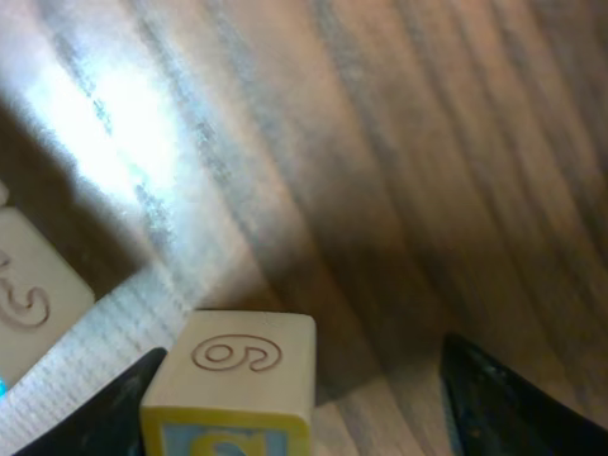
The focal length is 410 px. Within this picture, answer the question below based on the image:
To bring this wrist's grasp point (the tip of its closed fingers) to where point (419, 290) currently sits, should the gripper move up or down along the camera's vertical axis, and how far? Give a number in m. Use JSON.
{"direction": "up", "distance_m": 0.020}

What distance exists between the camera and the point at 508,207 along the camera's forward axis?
0.276ft

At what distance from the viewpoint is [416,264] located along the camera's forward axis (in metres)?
0.09

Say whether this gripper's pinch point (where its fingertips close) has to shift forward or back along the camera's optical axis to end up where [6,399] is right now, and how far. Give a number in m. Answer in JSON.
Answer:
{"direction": "forward", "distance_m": 0.018}

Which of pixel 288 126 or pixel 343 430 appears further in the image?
pixel 343 430

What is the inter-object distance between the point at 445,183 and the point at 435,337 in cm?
3.7

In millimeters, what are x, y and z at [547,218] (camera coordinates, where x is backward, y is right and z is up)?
(-84, 50, 2)

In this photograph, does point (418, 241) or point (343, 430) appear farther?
point (343, 430)

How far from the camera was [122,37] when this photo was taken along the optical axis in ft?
0.25

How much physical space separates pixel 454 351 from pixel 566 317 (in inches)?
1.09

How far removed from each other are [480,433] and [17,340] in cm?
9.1

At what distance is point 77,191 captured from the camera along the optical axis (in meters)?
0.09

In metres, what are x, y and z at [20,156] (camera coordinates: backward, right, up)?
(-0.087, -0.061, 0.015)

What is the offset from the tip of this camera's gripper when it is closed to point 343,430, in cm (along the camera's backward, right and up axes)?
(-1.3, 1.3, -1.9)

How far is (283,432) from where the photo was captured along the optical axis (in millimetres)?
72

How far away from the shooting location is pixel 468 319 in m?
0.09

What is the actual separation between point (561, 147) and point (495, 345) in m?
0.05

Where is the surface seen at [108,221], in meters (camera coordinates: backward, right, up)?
(-0.091, -0.044, 0.002)

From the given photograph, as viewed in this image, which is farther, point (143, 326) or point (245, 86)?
point (143, 326)

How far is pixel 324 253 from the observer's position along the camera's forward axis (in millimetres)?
90

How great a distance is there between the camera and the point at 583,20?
0.07 meters

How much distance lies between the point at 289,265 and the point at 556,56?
65 millimetres

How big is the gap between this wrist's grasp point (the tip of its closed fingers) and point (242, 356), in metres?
0.02

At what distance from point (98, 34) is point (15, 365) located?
0.06 meters

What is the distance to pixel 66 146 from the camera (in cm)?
8.5
